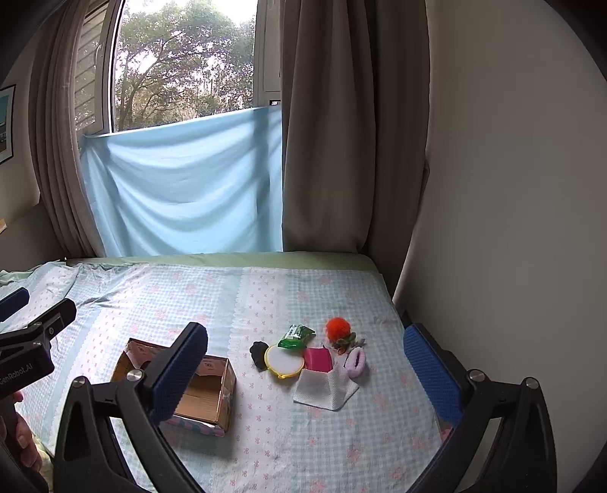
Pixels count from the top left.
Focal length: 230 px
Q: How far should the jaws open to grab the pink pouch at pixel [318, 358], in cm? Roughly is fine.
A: about 7 cm
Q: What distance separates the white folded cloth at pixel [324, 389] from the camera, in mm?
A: about 530 mm
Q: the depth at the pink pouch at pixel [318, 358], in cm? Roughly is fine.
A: about 57 cm
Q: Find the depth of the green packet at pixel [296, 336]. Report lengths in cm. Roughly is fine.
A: about 62 cm
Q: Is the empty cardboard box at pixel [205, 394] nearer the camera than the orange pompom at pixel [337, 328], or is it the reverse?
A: the empty cardboard box
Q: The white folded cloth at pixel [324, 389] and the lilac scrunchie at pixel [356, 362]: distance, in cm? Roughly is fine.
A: about 11 cm
